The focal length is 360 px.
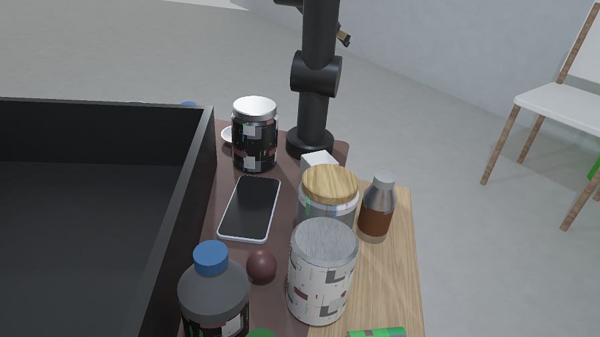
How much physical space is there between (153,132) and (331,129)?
63.84 inches

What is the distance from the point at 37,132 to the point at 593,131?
1.72 m

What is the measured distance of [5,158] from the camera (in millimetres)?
635

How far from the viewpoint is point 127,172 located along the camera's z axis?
63.7cm

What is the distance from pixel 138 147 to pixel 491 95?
2525 mm

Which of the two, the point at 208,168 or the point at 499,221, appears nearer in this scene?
the point at 208,168

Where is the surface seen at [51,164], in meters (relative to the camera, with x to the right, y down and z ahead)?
(-0.437, -0.008, 0.641)

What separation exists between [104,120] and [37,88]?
2.25m

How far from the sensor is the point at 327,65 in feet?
2.03

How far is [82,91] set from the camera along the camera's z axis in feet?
7.70

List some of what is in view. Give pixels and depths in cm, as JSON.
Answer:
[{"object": "phone", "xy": [250, 210], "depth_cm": 57.1}, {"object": "can", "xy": [320, 269], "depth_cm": 36.6}, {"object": "bottle", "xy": [377, 208], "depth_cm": 50.5}, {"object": "ball", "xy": [261, 265], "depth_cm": 44.9}]

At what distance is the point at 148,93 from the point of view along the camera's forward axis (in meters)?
2.40

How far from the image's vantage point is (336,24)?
22.89 inches

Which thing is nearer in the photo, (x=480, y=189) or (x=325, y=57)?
(x=325, y=57)

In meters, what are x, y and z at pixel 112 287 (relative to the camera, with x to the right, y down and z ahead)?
(-0.230, 0.145, 0.445)

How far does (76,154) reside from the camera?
637 mm

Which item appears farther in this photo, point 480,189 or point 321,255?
point 480,189

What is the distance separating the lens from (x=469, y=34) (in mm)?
2523
